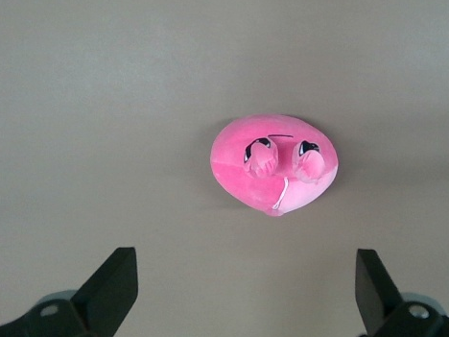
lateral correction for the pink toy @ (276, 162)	Right.
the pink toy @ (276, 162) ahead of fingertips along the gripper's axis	12.0 inches.
